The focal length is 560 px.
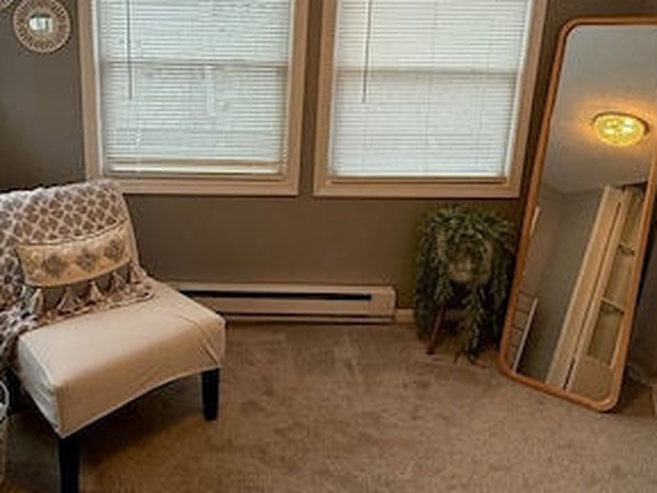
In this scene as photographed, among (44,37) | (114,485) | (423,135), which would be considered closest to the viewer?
(114,485)

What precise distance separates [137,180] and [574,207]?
7.02 ft

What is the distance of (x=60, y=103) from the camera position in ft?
8.58

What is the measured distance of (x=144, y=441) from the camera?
7.44ft

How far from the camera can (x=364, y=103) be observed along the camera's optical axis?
9.46 ft

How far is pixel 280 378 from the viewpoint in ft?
8.95

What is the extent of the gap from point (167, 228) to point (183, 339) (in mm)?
963

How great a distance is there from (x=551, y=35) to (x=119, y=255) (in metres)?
2.33

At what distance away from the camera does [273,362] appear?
2842 mm

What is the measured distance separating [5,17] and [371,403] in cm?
246

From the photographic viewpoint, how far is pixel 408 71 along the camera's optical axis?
285 cm

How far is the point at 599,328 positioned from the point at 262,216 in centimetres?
164

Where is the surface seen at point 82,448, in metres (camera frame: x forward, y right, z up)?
(2.22, -0.96, -0.75)

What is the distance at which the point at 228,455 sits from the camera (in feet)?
7.42

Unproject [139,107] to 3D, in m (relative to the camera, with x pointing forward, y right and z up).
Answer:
(2.72, -0.98, 0.72)

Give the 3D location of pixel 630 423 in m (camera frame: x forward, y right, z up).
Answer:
(2.70, 1.21, -0.68)

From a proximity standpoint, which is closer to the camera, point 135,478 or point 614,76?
point 135,478

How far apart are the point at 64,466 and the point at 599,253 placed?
2.38 metres

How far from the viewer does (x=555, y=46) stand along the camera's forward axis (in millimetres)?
2849

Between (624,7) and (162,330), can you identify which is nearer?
(162,330)

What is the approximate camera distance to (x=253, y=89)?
9.09ft

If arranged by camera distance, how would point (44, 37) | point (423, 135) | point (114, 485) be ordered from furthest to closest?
point (423, 135) → point (44, 37) → point (114, 485)

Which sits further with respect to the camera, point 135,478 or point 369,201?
point 369,201
